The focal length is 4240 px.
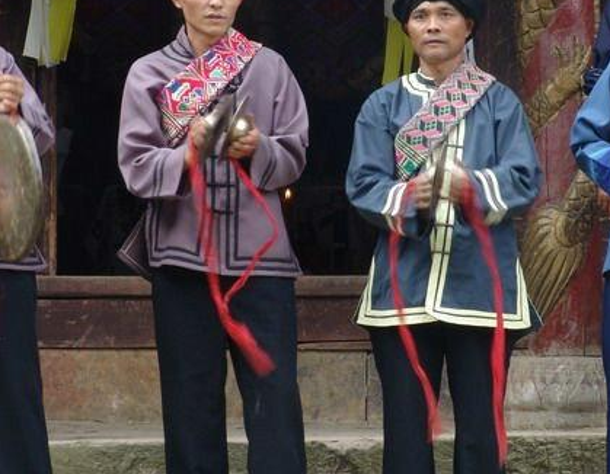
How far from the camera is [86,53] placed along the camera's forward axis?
2363 centimetres

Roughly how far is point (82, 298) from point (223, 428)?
16.5 ft

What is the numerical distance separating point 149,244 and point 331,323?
5.09m

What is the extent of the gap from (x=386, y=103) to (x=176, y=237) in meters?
0.87

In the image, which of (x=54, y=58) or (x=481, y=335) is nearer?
(x=481, y=335)

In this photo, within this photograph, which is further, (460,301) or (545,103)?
(545,103)

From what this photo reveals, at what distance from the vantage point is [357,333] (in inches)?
704

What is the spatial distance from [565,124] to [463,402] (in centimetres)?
360

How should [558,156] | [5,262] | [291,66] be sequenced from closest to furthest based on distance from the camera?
[5,262] → [558,156] → [291,66]

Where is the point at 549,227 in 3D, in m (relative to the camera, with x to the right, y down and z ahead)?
(0.92, -0.04, 15.96)

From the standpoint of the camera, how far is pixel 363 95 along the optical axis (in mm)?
23244

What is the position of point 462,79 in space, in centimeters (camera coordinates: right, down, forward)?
(49, -49, 1314)

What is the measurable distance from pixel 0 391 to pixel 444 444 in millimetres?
2848

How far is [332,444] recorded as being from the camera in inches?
587

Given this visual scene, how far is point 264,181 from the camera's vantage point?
1278 cm

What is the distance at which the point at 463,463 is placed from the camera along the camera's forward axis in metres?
12.6

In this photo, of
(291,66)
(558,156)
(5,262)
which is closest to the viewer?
(5,262)

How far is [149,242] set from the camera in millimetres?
12878

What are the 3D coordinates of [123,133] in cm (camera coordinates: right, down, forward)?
(-55, -32, 1284)

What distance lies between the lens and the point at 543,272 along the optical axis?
15.9m

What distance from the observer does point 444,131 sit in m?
12.9

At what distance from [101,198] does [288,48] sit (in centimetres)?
136

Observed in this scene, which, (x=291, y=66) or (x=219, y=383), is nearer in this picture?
(x=219, y=383)
